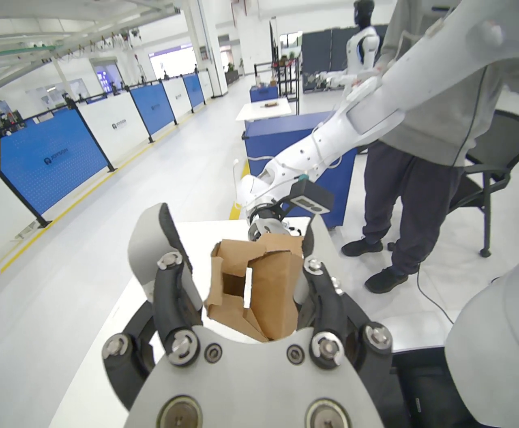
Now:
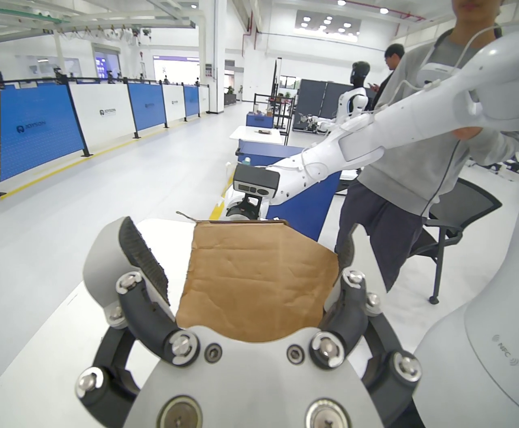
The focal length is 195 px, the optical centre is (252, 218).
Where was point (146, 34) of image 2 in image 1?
[135, 35]
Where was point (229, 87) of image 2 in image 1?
[229, 64]
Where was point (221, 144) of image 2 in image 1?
[232, 127]
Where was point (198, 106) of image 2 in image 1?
[201, 94]
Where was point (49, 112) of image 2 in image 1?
[69, 138]
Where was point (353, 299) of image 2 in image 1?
on the gripper
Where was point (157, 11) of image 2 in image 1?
[141, 8]
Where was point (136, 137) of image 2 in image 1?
[151, 141]
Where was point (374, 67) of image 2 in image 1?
[378, 1]
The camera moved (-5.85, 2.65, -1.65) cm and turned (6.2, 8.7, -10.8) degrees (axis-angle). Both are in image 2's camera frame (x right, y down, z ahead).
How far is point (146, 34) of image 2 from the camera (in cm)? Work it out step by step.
Match in image 1: (135, 35)
Lens distortion: too large to triangulate
Depth by eye ≈ 515.9 cm
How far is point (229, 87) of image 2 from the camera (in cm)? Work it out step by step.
Match in image 1: (229, 64)
Lens distortion: too large to triangulate
Depth by eye ≈ 652.0 cm
